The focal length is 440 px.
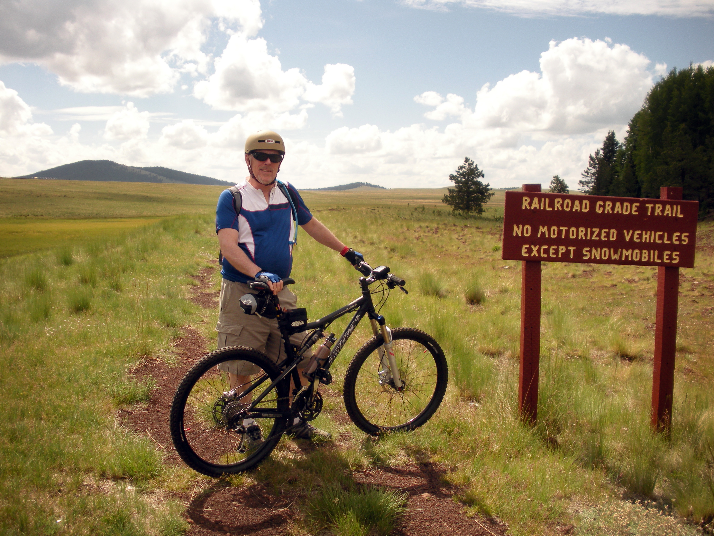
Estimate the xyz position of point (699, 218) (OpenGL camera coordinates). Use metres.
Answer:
(29.75, 4.30, -37.84)

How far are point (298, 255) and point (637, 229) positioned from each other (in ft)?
37.1

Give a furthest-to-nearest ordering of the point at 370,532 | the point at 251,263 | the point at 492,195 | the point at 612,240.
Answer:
the point at 492,195, the point at 612,240, the point at 251,263, the point at 370,532

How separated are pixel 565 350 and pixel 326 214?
35.3m

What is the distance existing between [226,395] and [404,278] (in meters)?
8.14

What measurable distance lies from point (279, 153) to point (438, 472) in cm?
258

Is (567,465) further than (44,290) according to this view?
No

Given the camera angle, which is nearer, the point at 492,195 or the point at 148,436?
the point at 148,436

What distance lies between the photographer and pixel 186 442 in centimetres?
283

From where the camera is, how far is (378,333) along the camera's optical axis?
3.45 m

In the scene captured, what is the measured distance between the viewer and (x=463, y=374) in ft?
14.9

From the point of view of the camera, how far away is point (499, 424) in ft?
11.6

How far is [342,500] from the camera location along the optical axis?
8.50 ft

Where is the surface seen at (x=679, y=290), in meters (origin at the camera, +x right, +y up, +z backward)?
(8.99, -0.62, -12.12)

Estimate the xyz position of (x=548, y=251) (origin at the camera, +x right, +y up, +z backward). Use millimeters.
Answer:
(1624, 140, -3689)

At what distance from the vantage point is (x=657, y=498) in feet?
9.88

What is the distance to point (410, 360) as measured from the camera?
3.79 m

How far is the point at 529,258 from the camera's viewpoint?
367cm

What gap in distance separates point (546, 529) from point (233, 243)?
8.71 feet

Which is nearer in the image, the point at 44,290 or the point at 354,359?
the point at 354,359

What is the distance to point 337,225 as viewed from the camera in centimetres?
2686

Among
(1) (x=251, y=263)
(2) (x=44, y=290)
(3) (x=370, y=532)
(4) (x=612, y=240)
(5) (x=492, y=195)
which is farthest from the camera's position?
(5) (x=492, y=195)

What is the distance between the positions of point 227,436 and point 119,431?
85cm
